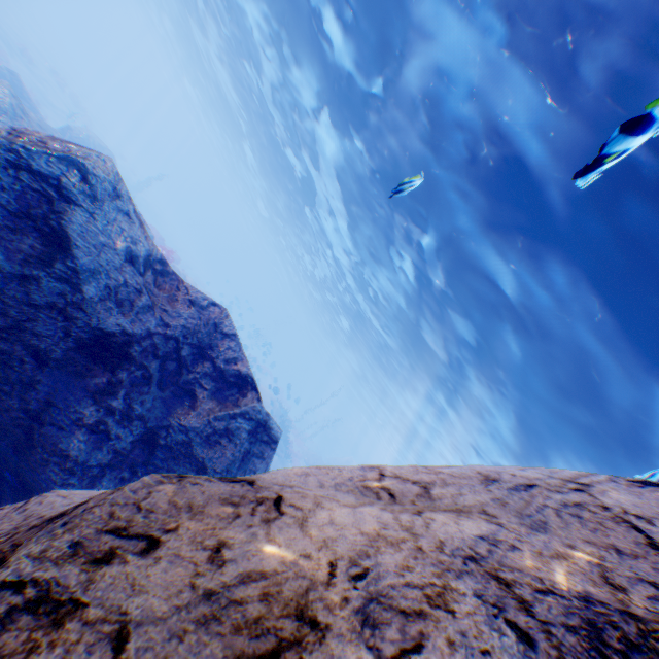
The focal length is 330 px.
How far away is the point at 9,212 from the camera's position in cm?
333

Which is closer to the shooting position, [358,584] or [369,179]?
[358,584]

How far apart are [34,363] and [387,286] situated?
638 inches

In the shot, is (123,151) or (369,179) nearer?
(369,179)

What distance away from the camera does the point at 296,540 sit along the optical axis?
1277mm

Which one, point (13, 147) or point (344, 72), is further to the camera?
point (344, 72)

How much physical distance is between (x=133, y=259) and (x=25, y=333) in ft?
4.67

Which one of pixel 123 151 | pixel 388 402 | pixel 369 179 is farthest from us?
pixel 123 151

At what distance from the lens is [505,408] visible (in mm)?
13609

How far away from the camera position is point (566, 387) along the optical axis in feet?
31.9

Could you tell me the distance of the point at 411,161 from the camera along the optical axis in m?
10.8

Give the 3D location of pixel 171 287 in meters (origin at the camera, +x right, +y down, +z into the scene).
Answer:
(-2.43, -0.64, 5.06)

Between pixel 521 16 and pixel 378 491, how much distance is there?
27.2 ft

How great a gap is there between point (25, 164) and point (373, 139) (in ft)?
36.8

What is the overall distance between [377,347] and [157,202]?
4707 centimetres

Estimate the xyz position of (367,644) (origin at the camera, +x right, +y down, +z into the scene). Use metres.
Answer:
(0.10, 0.87, 0.91)

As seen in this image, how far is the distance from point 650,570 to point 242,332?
71.7m

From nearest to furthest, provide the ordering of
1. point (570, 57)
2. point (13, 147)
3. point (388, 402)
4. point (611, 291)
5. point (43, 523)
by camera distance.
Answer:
point (43, 523)
point (13, 147)
point (570, 57)
point (611, 291)
point (388, 402)

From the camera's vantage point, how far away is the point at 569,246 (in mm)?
7328

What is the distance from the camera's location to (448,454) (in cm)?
2481

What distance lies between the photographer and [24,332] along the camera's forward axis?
11.6ft

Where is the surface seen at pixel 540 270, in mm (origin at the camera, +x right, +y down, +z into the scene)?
(5362, -1508, 8391)

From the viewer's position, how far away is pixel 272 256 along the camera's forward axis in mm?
63625
